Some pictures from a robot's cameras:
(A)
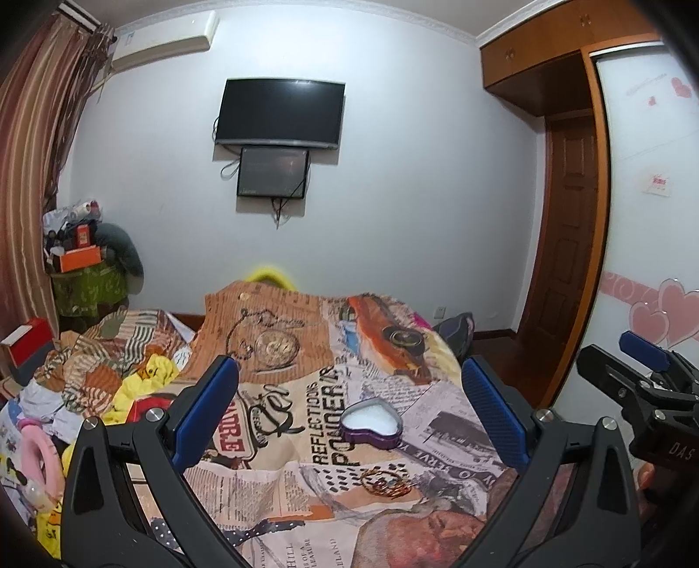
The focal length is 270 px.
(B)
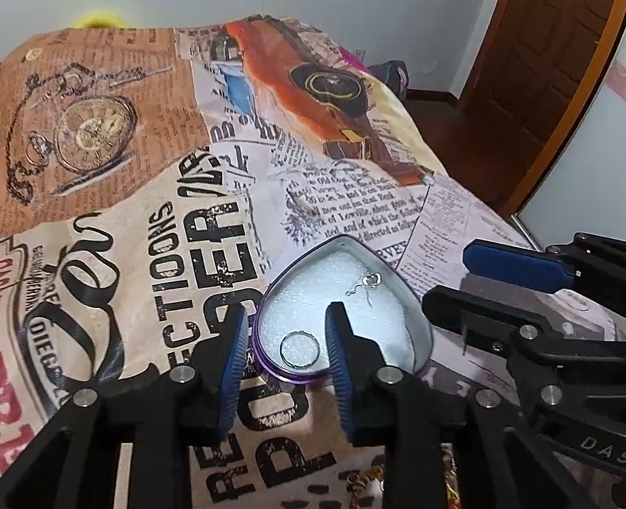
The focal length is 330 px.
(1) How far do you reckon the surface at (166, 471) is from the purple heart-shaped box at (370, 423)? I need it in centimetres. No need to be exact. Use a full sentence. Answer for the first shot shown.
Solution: The 3D distance between the surface at (166, 471) and the purple heart-shaped box at (370, 423) comes to 39cm.
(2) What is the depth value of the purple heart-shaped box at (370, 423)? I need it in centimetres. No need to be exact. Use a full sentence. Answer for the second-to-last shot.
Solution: The depth of the purple heart-shaped box at (370, 423) is 38cm.
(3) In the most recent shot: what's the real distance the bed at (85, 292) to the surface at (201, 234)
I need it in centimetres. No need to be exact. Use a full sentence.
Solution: Taking depth into account, the bed at (85, 292) and the surface at (201, 234) are 10cm apart.
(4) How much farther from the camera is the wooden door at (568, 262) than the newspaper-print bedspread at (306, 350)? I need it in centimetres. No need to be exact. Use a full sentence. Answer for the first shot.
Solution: Seen from the camera, the wooden door at (568, 262) lies further off than the newspaper-print bedspread at (306, 350) by about 79cm.
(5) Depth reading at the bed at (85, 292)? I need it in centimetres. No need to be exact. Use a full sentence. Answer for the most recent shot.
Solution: The distance from the camera to the bed at (85, 292) is 19cm.
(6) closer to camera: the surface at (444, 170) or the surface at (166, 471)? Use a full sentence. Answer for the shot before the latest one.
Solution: For the surface at (444, 170) versus the surface at (166, 471), closer to the camera is the surface at (166, 471).
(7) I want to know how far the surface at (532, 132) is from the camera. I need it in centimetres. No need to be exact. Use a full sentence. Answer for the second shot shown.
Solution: Seen from the camera, the surface at (532, 132) lies at a depth of 143cm.
